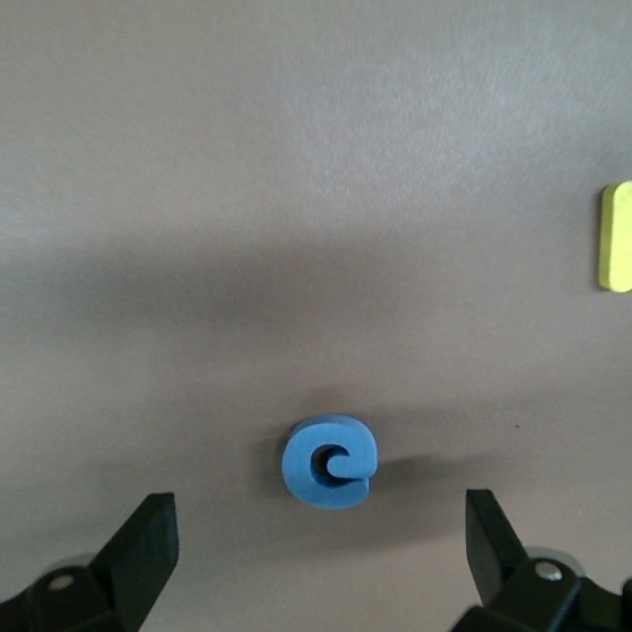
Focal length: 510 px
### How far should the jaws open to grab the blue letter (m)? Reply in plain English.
The blue letter is roughly 0.032 meters across.

